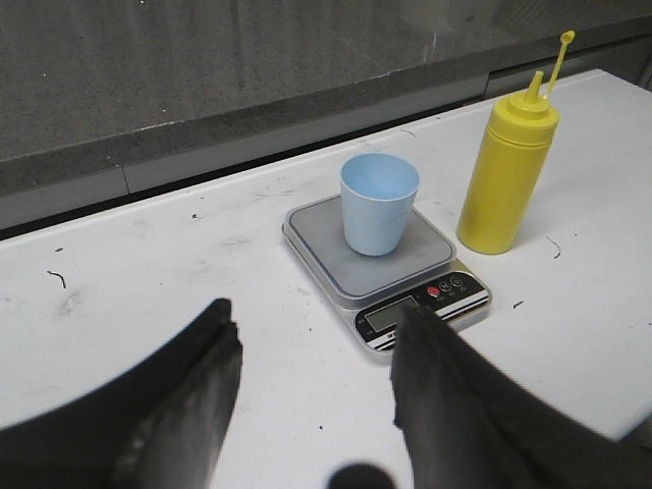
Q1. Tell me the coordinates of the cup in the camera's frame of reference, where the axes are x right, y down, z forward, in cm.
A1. [5.4, -3.9, 50.8]

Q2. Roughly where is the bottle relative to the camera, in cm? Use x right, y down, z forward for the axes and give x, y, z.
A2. [18.1, -9.2, 46.0]

